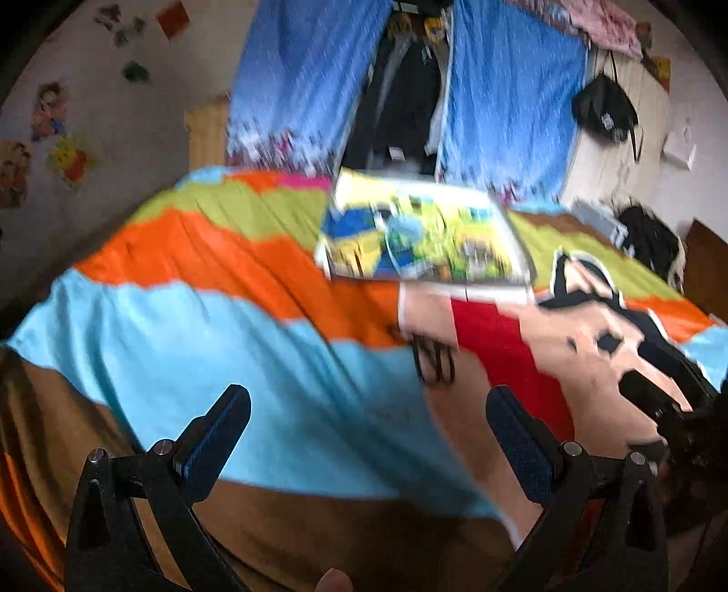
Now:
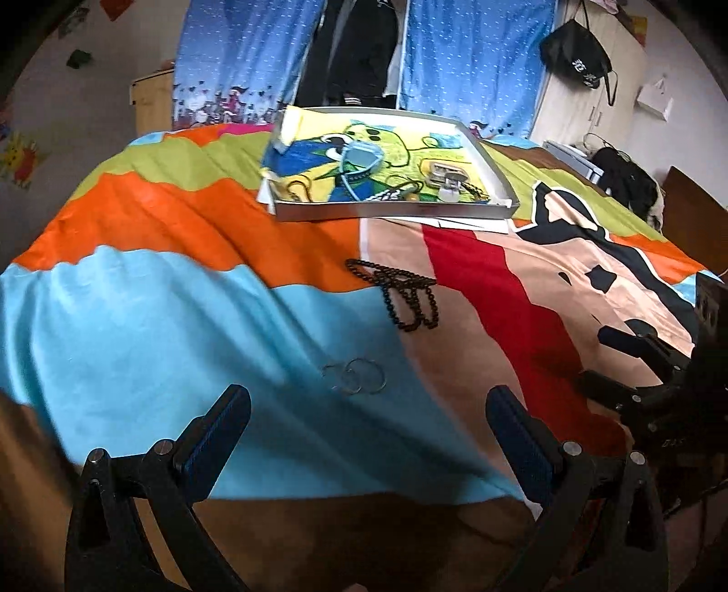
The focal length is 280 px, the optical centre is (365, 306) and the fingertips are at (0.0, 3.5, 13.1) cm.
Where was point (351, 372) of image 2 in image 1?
[386, 416]
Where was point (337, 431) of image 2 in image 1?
[369, 453]
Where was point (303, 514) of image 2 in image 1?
[332, 508]
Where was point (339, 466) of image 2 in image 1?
[366, 476]
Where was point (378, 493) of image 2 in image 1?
[393, 499]
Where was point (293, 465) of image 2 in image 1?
[334, 471]
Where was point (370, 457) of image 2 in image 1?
[390, 473]
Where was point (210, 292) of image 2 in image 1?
[280, 340]
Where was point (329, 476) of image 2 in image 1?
[358, 482]
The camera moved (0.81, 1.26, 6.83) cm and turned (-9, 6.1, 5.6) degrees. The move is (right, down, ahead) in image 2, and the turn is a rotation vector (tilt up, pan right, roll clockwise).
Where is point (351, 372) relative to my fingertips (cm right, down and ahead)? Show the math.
In image 1: (386, 416)
Lens distortion: too large to triangulate
Depth by eye ≈ 19.1 cm
Right of the camera = (x − centre x) × depth / focal length = (351 − 365) × 19.1 / 280 = -1.0 cm
Down from the camera = (y − centre y) × depth / focal length = (372 − 306) × 19.1 / 280 = 4.5 cm
From the fingertips = (right, down, depth) − fingertips = (-1.0, 4.5, 19.1) − (0.0, 3.5, 13.1) = (-1.0, 1.0, 6.0) cm
Is that point where the fingertips would close? no
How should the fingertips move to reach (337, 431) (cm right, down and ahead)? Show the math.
In image 1: (369, 453)
Lens distortion: too large to triangulate
Depth by eye ≈ 15.8 cm
Right of the camera ≈ -1.7 cm
Down from the camera ≈ 7.6 cm
From the fingertips = (right, down, depth) − fingertips = (-1.7, 7.6, 15.8) − (0.0, 3.5, 13.1) = (-1.7, 4.1, 2.7) cm
Is that point where the fingertips would close? no
